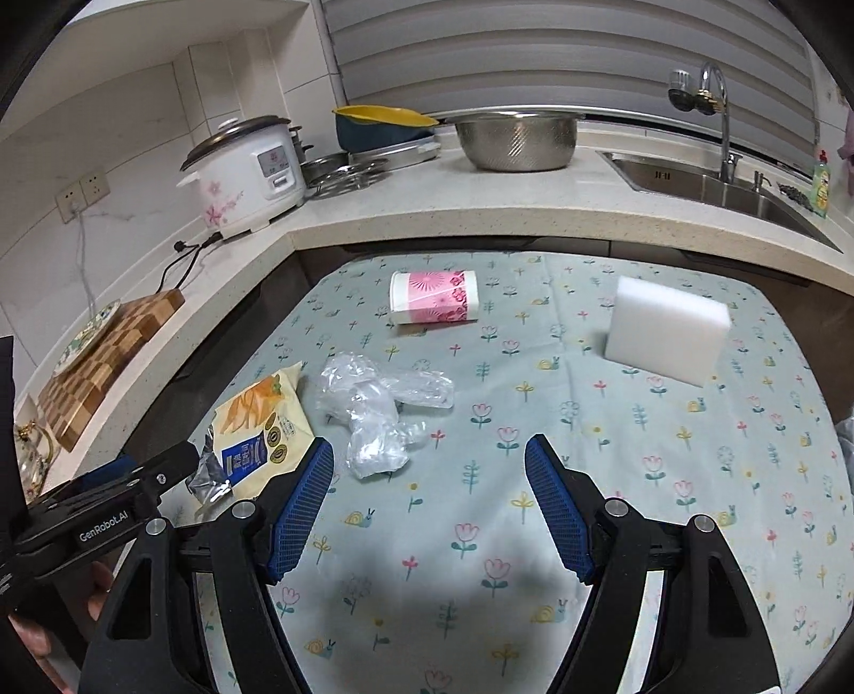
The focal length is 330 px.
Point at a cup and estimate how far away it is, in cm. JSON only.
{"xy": [435, 304], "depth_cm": 31.1}
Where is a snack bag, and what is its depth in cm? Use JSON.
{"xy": [256, 433], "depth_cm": 23.9}
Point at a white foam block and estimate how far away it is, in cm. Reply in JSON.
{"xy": [666, 336], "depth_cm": 20.7}
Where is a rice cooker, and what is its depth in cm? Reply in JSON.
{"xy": [246, 171], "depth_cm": 47.0}
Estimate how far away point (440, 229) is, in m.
0.431
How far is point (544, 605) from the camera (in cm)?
13.8
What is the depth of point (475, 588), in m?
0.155
